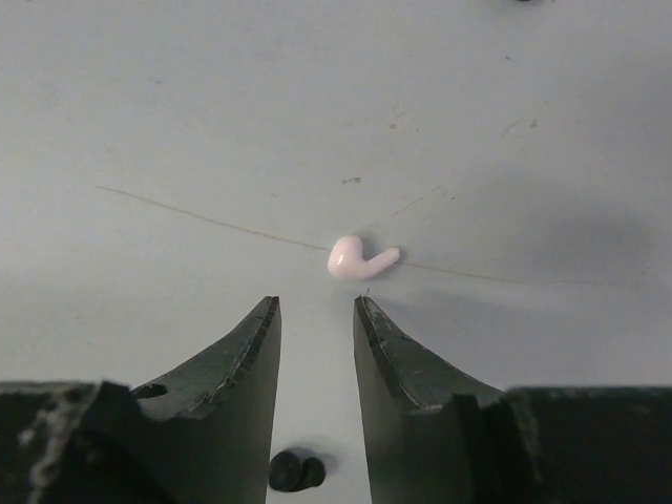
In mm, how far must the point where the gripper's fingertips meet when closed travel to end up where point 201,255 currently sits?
54

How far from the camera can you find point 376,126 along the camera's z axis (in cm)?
17.7

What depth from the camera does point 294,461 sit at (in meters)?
0.21

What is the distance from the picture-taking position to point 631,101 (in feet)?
0.67

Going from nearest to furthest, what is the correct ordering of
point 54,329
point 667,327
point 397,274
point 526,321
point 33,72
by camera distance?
point 33,72 → point 54,329 → point 397,274 → point 526,321 → point 667,327

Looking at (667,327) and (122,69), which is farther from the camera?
(667,327)

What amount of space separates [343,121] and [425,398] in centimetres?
12.7

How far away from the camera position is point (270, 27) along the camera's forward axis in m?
0.16

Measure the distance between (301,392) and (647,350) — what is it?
7.68 inches

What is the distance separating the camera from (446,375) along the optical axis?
0.08 meters

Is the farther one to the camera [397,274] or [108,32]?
[397,274]

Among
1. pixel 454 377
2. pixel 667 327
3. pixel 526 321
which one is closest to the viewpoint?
pixel 454 377

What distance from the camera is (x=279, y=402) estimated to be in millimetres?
202

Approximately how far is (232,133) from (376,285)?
8.7 cm

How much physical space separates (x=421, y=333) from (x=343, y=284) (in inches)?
1.86

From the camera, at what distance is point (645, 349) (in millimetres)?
254

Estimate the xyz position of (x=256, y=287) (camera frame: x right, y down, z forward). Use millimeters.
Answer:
(-33, 14, 183)

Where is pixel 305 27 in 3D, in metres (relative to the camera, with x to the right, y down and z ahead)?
(-0.011, -0.080, 0.160)

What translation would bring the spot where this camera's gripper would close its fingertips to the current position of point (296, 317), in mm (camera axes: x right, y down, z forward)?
(-10, 10, 43)

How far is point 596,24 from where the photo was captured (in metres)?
0.19

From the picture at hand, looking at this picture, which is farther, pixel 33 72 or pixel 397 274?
pixel 397 274

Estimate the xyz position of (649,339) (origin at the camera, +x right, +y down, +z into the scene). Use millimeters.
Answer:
(172, 48, 253)

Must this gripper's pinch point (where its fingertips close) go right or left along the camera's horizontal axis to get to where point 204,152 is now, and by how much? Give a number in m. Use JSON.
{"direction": "left", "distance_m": 0.041}

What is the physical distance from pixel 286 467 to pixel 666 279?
0.22 m

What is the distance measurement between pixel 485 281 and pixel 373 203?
6.9 centimetres

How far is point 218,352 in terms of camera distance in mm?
94

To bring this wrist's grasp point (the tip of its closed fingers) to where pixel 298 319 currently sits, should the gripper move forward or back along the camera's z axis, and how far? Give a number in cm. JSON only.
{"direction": "forward", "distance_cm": 4.3}
